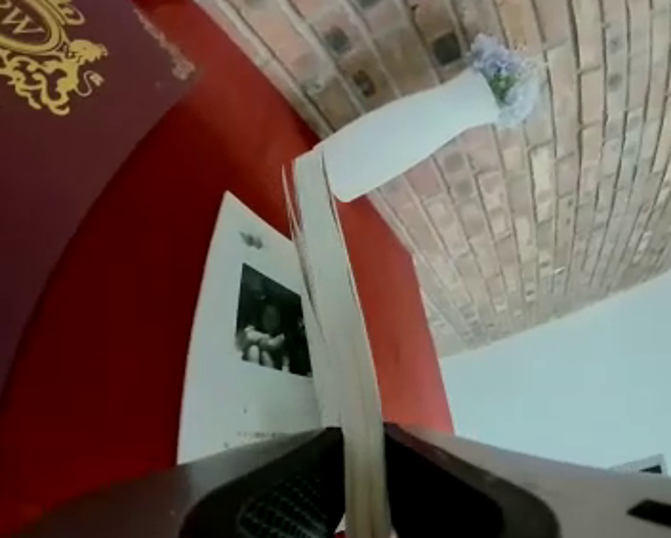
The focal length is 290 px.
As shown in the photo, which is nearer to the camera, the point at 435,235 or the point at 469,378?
the point at 435,235

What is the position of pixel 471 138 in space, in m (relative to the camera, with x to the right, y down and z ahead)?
(0.231, -0.229, 0.447)

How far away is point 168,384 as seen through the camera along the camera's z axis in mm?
109

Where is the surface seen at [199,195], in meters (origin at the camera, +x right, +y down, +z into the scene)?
(-0.085, -0.046, 0.170)

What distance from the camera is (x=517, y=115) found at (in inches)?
11.12

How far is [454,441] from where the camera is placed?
79mm

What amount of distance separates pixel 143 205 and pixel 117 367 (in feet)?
0.265

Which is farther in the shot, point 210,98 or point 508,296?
point 508,296

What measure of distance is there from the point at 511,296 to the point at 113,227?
1087 mm

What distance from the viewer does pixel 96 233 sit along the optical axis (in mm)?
105

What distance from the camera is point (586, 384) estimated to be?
953 mm

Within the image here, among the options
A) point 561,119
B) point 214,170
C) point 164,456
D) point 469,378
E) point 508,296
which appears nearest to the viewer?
point 164,456

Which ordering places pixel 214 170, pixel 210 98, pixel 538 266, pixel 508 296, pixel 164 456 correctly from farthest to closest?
pixel 508 296 > pixel 538 266 > pixel 210 98 > pixel 214 170 > pixel 164 456

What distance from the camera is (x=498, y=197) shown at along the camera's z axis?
55.4 cm

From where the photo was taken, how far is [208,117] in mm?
210

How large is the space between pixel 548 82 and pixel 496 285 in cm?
63.0

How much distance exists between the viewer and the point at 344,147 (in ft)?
1.167

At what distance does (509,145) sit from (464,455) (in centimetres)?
55.4

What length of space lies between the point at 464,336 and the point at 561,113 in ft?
3.249

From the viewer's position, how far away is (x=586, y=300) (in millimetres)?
1011

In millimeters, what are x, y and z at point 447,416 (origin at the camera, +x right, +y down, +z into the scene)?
(194, 259, 446)

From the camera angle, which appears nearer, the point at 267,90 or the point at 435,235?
the point at 267,90

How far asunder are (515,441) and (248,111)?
1490 mm
